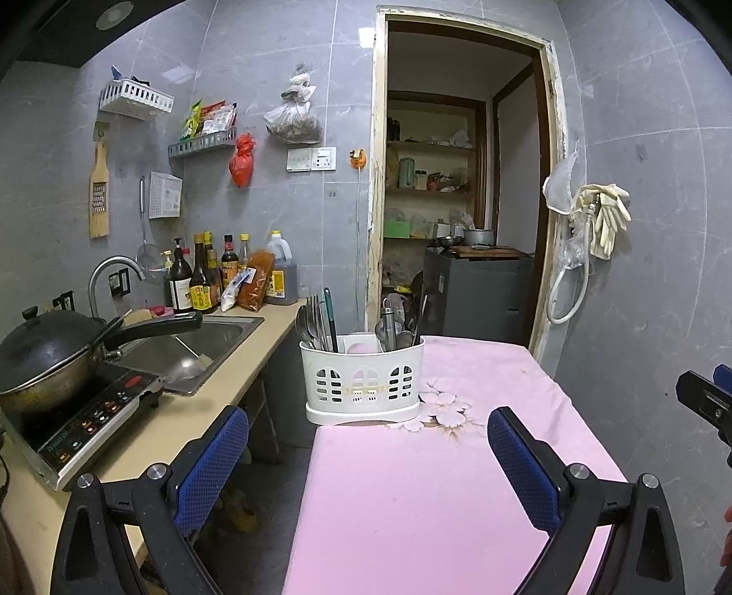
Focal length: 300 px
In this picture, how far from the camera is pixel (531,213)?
Close to 142.5 cm.
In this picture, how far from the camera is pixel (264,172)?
Close to 95.2 cm.
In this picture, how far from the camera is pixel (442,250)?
Close to 170.7 cm.
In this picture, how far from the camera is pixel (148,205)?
Close to 76.9 cm.
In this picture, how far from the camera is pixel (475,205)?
Close to 211.1 cm.
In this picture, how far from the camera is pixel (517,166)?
Close to 156.1 cm.
